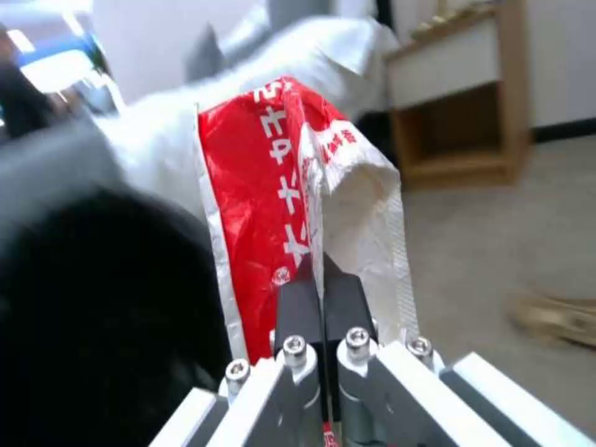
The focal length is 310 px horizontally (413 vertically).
depth reading for the spot at [161, 117] (centimeters): 68.2
the spot at [379, 121] vs the spot at [518, 191] farther: spot at [379, 121]
more distant of the spot at [541, 225] / the spot at [573, 307]: spot at [541, 225]
farther target (the spot at [580, 292], the spot at [580, 424]): spot at [580, 292]
measured distance the spot at [518, 191] to the spot at [541, 225] (centimeters): 19.3
